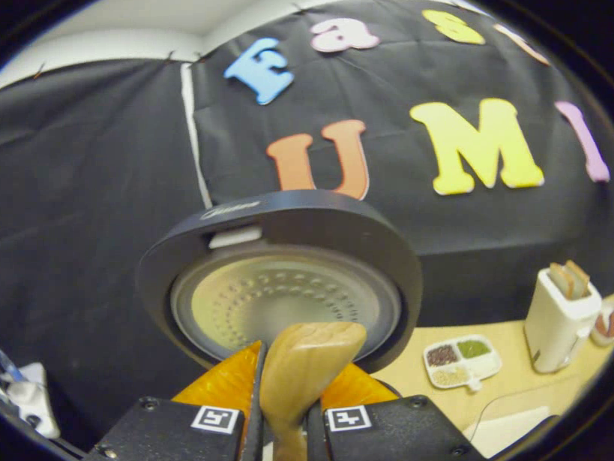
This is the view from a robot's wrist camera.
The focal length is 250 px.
Tell me if point [94, 212] is nearer to the camera than 300 millimeters. Write 1 for yes and 0 for no.
Answer: 0
Tell me if point [441, 390] is nearer to the camera than 180 millimeters. Write 1 for yes and 0 for no.
Answer: 0
Tell me if point [431, 264] is nearer to the camera than 300 millimeters. Write 1 for yes and 0 for no.
Answer: 0
Tell me if point [330, 101] is nearer to the camera than 1100 millimeters. Write 1 for yes and 0 for no.
Answer: 1
